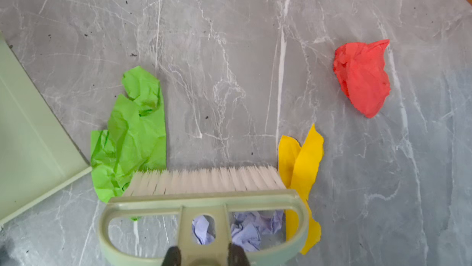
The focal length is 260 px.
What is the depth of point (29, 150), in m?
0.192
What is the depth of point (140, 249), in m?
0.185
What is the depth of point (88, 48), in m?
0.220
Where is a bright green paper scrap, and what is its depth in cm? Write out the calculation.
Location: (128, 147)
Edges: (91, 134), (165, 134)
Apparent size = 165 - 91 = 74 px
Real size ~ 5.7 cm
Distance = focal length * real size / apparent size = 260 * 5.7 / 74 = 20.0 cm
